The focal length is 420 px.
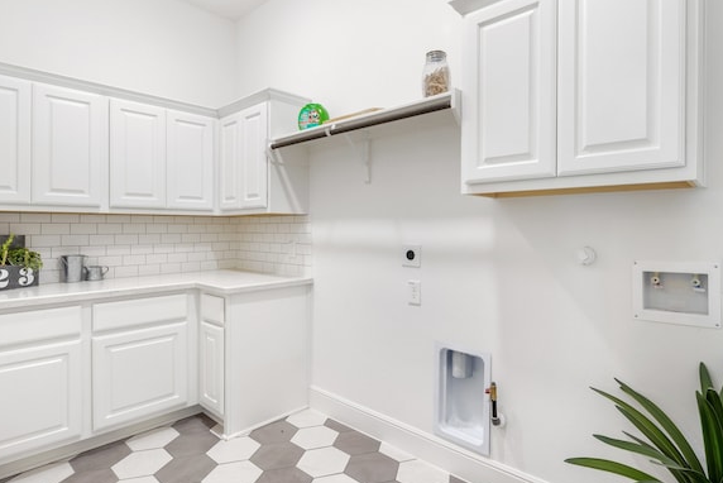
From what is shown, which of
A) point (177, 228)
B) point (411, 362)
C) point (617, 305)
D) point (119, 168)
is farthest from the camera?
point (177, 228)

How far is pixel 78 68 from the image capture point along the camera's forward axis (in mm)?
2881

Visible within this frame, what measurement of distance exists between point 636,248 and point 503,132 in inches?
26.1

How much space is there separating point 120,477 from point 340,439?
44.1 inches

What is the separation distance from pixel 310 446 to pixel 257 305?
870 mm

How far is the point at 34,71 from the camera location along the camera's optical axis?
7.81 ft

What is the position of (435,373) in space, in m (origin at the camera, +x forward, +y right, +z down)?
(2.18, 0.39, 0.69)

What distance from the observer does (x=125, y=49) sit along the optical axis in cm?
308

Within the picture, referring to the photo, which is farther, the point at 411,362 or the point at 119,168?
the point at 119,168

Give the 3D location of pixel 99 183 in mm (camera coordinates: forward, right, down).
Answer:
(2656, -1649, -364)

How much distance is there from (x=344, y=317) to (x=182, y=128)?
1.77m

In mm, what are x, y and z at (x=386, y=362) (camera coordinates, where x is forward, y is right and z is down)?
(2439, 146, 704)

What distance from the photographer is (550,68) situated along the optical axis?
4.68 ft

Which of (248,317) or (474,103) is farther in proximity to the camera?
(248,317)

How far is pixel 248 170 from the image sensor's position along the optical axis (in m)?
2.87

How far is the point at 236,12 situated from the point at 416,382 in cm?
325

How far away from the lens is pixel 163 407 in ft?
8.59

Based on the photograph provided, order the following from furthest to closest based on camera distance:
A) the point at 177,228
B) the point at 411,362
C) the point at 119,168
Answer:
1. the point at 177,228
2. the point at 119,168
3. the point at 411,362

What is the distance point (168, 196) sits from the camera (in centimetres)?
294

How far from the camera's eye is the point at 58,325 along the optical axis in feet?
7.35

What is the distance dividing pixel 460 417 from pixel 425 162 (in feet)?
4.44

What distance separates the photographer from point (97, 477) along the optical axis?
2108 mm

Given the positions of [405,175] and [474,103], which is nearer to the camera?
[474,103]
